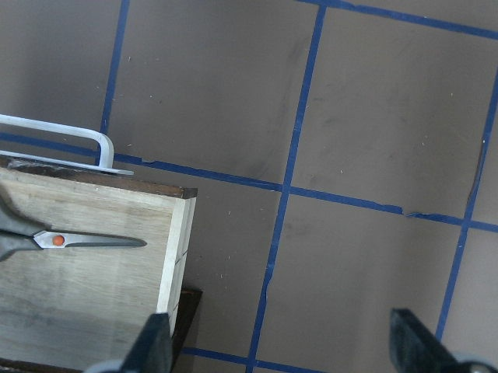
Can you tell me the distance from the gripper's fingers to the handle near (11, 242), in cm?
30.0

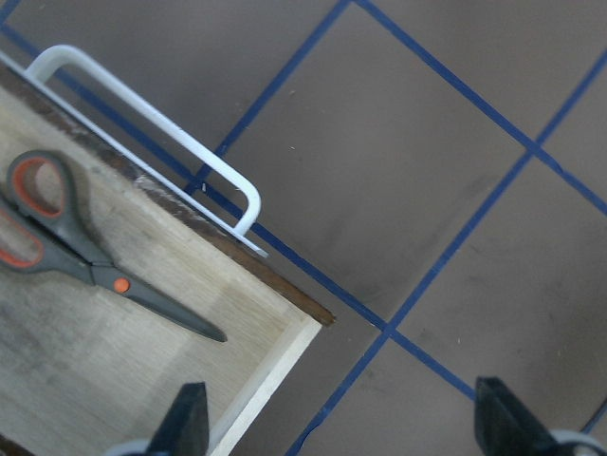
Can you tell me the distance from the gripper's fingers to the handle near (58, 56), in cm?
25.5

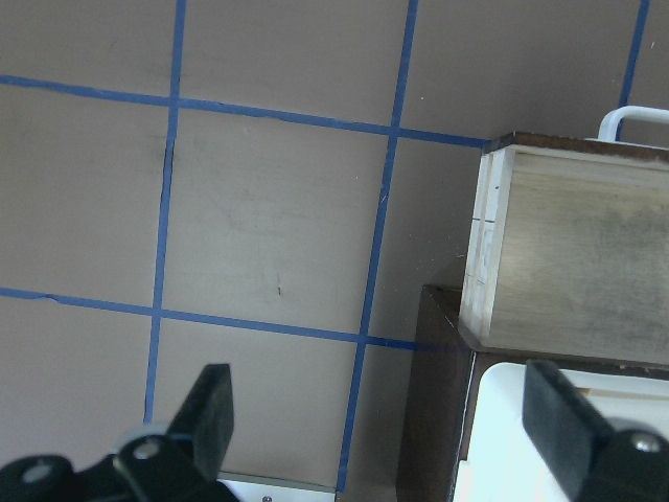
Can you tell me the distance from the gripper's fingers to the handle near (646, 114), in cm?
34.2

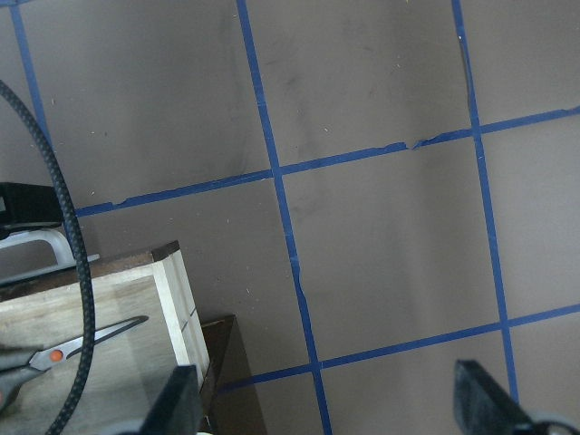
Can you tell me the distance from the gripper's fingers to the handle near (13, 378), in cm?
31.4

